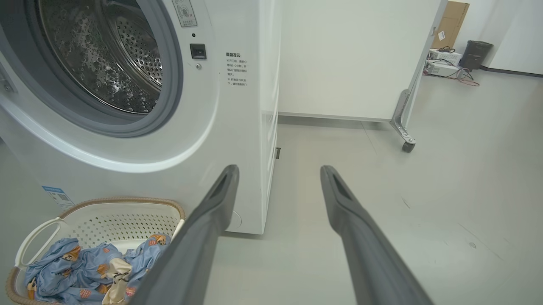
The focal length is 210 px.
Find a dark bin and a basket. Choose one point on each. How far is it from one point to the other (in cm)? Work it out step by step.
Dark bin: pixel (477, 48), depth ~ 211.9 cm
Basket: pixel (117, 220), depth ~ 49.0 cm
Difference across the image ~ 288.9 cm
Depth difference = 211.9 - 49.0 = 162.9 cm
Straight-line distance = sqrt(difference across the image**2 + depth difference**2) = sqrt(288.9**2 + 162.9**2) = 331.7 cm
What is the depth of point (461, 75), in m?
1.851
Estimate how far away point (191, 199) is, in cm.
45.8
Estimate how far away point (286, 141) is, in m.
0.920
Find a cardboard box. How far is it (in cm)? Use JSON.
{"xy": [447, 31], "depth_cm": 224.1}
